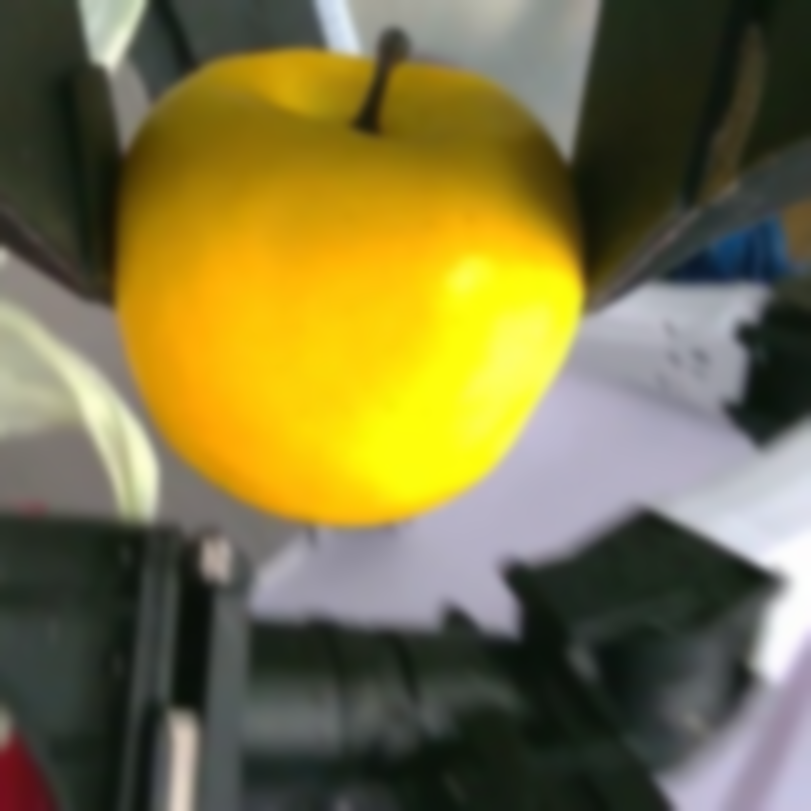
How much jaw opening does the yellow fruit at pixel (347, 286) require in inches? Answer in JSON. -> {"estimate_in": 3}
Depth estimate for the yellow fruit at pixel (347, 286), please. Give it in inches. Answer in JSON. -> {"estimate_in": 4}
